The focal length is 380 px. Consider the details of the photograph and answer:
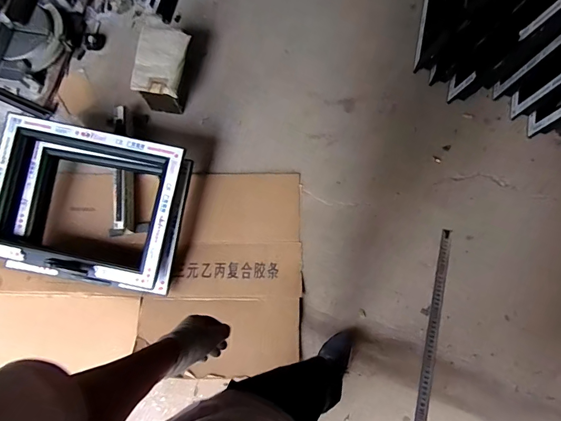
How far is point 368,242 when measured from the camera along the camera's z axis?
149.1 centimetres

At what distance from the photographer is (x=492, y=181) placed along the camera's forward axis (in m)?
1.520

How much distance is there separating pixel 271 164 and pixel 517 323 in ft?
3.829

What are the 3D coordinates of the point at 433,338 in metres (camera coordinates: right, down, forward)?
(0.304, 0.253, 0.703)

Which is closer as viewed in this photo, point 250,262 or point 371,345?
point 371,345

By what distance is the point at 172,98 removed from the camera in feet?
5.180

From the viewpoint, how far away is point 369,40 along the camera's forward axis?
180.8 centimetres

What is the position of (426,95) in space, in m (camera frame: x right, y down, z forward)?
(0.649, -0.499, 1.677)

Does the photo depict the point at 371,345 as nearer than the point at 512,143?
Yes

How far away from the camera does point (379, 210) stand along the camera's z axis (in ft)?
4.977

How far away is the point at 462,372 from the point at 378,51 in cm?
142.5

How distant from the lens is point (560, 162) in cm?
151.8

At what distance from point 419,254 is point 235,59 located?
1.190 m

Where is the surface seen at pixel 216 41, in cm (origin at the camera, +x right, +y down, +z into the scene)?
(-27.9, -75.5, 183.7)

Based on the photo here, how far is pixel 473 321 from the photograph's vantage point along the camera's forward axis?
1342 millimetres

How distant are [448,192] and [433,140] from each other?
0.238 metres

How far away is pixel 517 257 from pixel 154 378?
1461mm

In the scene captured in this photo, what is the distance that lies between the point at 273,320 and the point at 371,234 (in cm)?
51.5

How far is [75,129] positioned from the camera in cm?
140.8

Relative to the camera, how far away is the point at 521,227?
4.820ft

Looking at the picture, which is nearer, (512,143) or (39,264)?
(39,264)

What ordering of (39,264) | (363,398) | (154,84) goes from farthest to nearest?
(154,84) → (39,264) → (363,398)

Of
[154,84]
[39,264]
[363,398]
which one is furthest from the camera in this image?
[154,84]
